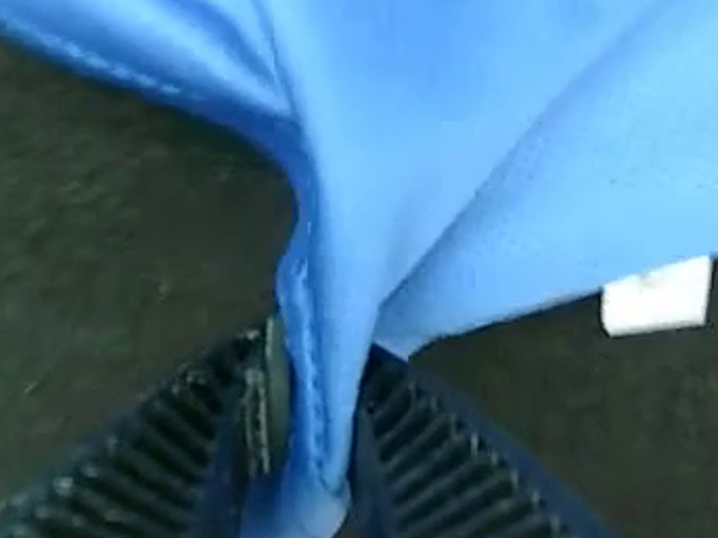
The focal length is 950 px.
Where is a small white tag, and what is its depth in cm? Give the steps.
Pixel: (654, 296)
Edges: (601, 305), (709, 290)
Span in pixels = sqrt((709 - 601)^2 + (305 - 290)^2) = 109 px
True span ≈ 1.9 cm
Depth = focal length * true span / span in pixels = 950 * 1.9 / 109 = 16.6 cm
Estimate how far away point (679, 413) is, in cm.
18.3
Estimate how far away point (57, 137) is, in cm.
16.0
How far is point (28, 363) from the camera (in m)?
0.181
